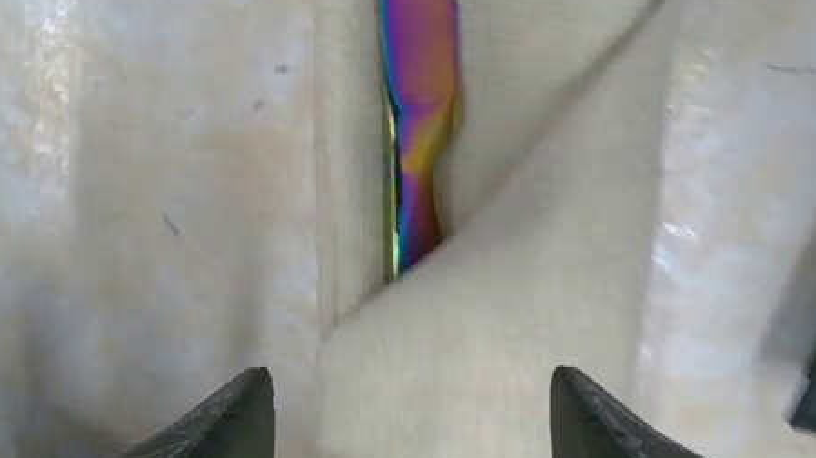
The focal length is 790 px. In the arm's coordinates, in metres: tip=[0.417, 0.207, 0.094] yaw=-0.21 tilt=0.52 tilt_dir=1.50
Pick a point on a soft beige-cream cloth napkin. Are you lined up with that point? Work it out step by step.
Soft beige-cream cloth napkin: pixel (515, 306)
Going straight down, the gripper lands at: (434, 269)
Error right in the image ≈ 0.022 m
Error up in the image ≈ -0.011 m
Image right, in the arm's axes = (cos(yaw), sin(yaw)) = (cos(-0.21), sin(-0.21)) = (0.978, -0.208)
Image up, in the arm's axes = (-sin(yaw), cos(yaw)) = (0.208, 0.978)
Move = error right * image right + error up * image up = 0.022 * (0.978, -0.208) + (-0.011) * (0.208, 0.978) = (0.019, -0.015) m
Goal = tip + move = (0.417, 0.207) + (0.019, -0.015) = (0.436, 0.192) m
Distance to move = sqrt(0.019^2 + (-0.015)^2) = 0.024 m
Lined up (within 0.02 m)? 0.024 >= 0.02, so no
